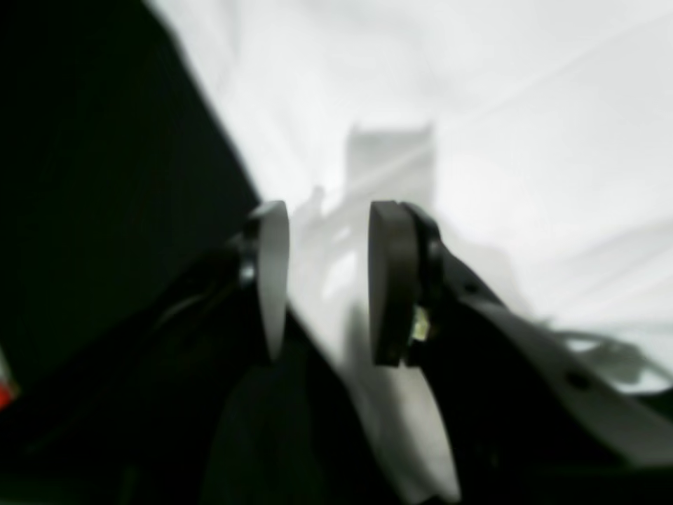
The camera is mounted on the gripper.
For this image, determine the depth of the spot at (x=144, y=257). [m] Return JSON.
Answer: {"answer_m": 0.234}
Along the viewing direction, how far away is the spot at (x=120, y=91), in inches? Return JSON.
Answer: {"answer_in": 8.9}
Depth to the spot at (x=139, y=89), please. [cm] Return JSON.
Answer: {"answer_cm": 21.8}
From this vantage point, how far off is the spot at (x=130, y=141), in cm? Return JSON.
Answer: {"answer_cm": 22.7}
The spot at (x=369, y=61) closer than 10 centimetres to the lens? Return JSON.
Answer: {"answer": false}
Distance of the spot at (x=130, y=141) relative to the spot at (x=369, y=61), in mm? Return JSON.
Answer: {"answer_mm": 155}
